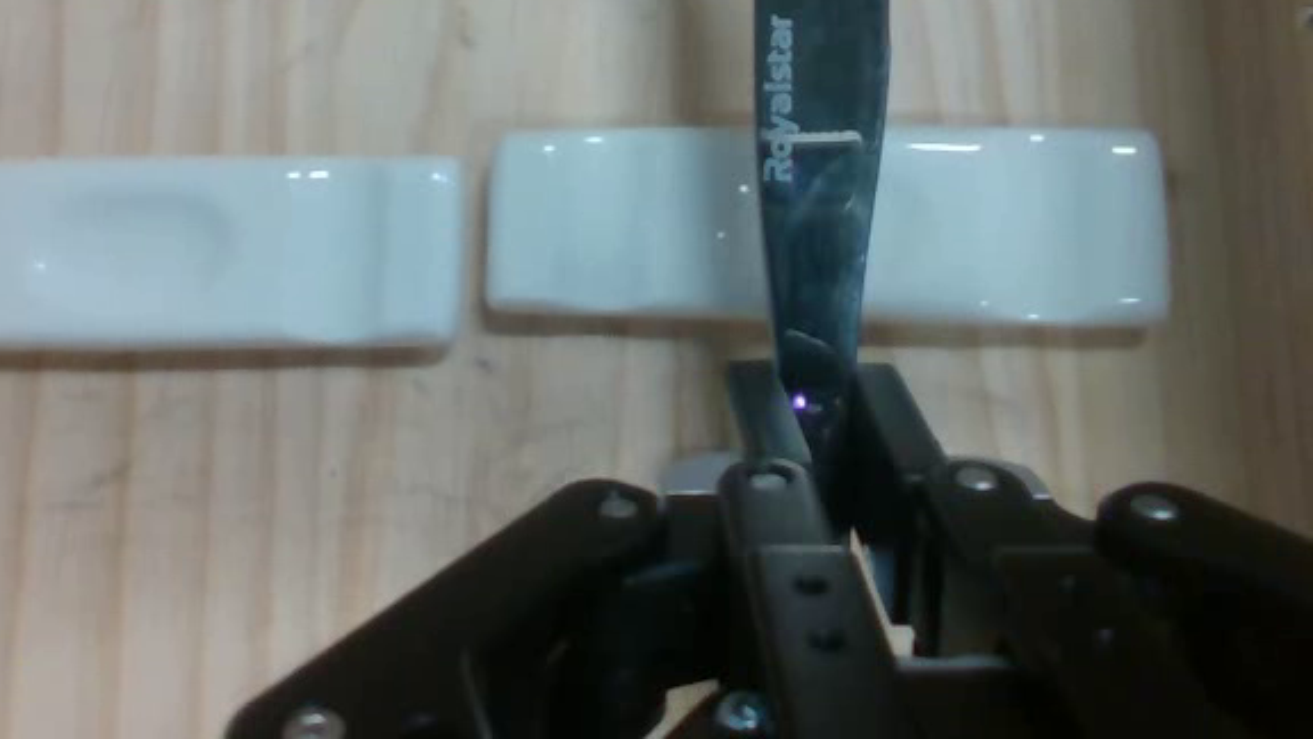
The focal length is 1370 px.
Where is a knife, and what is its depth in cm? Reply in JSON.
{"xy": [810, 33], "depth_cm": 18.0}
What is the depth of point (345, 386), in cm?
24.6
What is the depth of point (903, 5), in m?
0.251
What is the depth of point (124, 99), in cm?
26.0
